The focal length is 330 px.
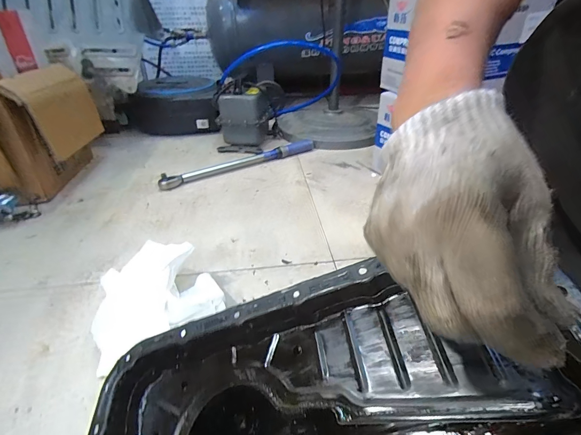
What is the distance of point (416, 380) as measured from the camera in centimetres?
23.0

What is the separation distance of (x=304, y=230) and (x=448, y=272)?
0.582 m

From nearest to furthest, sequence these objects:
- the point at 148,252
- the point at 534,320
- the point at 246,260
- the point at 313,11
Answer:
the point at 534,320 → the point at 148,252 → the point at 246,260 → the point at 313,11

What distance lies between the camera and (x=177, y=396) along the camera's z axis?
31.0 centimetres

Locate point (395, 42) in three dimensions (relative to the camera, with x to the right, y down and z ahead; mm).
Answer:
(256, -429, 796)

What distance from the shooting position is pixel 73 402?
16.43 inches

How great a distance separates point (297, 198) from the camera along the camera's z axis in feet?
2.757

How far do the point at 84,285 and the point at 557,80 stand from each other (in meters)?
0.727

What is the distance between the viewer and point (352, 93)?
1.680m

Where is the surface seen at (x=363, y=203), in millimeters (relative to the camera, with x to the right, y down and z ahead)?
(179, -33, 801)

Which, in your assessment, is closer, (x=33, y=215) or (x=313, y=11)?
(x=33, y=215)

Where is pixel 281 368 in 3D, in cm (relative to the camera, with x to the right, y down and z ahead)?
(-0.8, 13.1, 28.1)

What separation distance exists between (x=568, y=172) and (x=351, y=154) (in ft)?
2.544

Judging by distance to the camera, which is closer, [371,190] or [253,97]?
[371,190]

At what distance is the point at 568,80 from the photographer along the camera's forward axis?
292 millimetres

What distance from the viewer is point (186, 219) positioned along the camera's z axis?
0.769m

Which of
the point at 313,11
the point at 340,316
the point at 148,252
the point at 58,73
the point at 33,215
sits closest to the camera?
the point at 340,316

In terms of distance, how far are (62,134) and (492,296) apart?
0.979 metres

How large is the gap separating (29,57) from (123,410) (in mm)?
901

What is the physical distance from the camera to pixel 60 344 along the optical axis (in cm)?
49.1

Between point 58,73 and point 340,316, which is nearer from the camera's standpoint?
point 340,316

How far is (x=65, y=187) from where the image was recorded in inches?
34.70

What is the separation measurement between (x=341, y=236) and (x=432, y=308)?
0.539 meters
